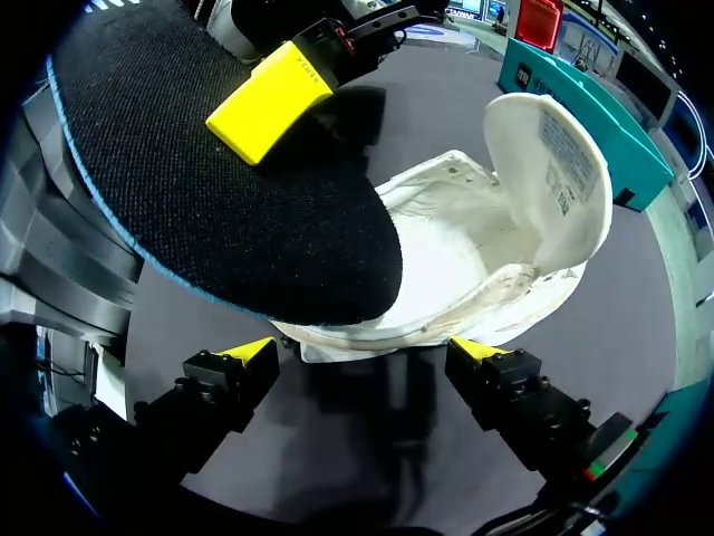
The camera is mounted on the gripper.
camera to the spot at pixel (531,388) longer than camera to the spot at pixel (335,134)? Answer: nope
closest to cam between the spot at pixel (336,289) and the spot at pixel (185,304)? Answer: Of the spot at pixel (336,289) and the spot at pixel (185,304), the camera is closer to the spot at pixel (336,289).
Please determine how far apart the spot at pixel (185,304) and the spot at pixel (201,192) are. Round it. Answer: distance from the spot at pixel (185,304) to the spot at pixel (201,192) is roughly 22 cm
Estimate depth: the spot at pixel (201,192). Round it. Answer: Along the camera's viewing axis, the spot at pixel (201,192) is 5 cm out.
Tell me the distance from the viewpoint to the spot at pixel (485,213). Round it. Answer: From the lens, the spot at pixel (485,213) is about 14 cm away.
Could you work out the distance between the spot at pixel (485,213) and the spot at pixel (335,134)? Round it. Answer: The straight-line distance between the spot at pixel (485,213) and the spot at pixel (335,134) is 24 cm.
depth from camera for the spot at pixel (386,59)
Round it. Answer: From the viewpoint of this photo, the spot at pixel (386,59) is 45 cm away.
